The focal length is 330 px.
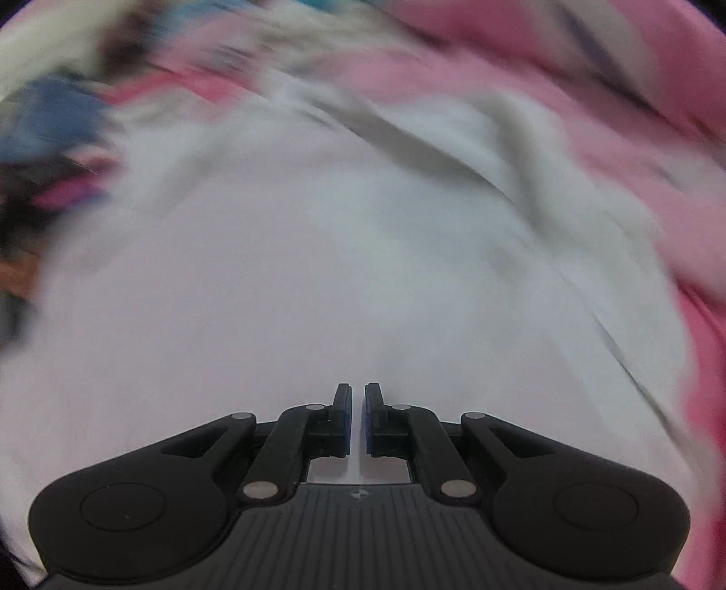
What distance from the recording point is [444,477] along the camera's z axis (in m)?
0.061

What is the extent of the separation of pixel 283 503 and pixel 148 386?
0.192 meters

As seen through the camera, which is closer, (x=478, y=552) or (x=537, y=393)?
(x=478, y=552)

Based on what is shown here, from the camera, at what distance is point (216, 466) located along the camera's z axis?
0.202 ft

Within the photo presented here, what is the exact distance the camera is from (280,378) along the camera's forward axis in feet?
0.666

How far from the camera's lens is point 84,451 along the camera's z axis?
0.160 metres

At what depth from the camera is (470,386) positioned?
19.8cm

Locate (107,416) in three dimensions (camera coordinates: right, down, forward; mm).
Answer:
(-174, 73, 177)

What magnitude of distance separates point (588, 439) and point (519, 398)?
0.058 metres

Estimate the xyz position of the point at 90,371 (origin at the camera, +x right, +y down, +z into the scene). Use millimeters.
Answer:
(-208, 47, 197)

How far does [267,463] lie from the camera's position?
0.218 ft

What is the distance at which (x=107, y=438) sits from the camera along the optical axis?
0.168m

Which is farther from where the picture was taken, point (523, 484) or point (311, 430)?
point (311, 430)

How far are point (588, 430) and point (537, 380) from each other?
0.167 feet

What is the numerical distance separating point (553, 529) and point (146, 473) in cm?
7.8

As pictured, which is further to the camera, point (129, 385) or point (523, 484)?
point (129, 385)

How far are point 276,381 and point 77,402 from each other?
163mm

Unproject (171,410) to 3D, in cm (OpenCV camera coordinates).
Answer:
(-12.0, 6.4, 18.5)

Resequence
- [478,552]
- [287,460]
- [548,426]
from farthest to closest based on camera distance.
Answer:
[548,426] > [287,460] > [478,552]

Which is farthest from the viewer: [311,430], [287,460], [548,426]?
[548,426]

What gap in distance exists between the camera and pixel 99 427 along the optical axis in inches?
6.76

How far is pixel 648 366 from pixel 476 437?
0.754 feet

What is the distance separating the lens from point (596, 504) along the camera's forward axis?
4.4 centimetres
